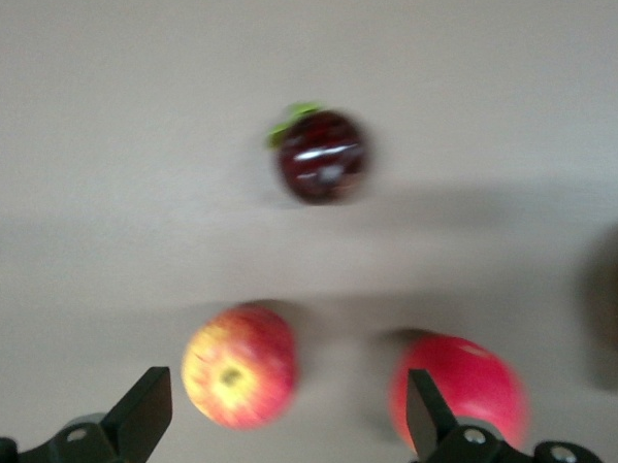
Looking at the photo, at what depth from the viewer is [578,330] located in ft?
0.91

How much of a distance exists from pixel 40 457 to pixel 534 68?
0.33 meters

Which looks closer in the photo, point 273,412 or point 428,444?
point 428,444

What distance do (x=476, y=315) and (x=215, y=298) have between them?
0.634 feet

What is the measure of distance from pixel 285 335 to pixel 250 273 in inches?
2.33

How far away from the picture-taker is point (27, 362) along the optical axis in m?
0.32

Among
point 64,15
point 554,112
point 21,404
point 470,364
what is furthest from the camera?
point 21,404

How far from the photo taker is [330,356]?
0.30m

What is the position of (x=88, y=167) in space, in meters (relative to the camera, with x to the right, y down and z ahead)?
(-0.168, -0.049, 0.305)

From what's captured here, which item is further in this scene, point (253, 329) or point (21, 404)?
point (21, 404)

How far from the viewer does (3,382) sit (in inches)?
12.79

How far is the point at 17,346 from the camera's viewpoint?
0.32 m

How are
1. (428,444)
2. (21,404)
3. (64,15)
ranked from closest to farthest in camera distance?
1. (428,444)
2. (64,15)
3. (21,404)

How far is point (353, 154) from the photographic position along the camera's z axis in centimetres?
24.5

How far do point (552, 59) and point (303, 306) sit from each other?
244mm

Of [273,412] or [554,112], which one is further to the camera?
[554,112]

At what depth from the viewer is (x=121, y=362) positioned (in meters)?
0.32

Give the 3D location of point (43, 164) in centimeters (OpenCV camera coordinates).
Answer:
(-20.4, -5.1, 30.8)

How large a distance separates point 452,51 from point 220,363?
25.7 centimetres

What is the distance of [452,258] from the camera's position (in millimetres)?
284

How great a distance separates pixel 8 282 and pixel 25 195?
0.07m

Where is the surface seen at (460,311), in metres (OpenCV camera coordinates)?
(0.110, 0.058, 0.286)

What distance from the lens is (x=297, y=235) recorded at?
0.966 ft
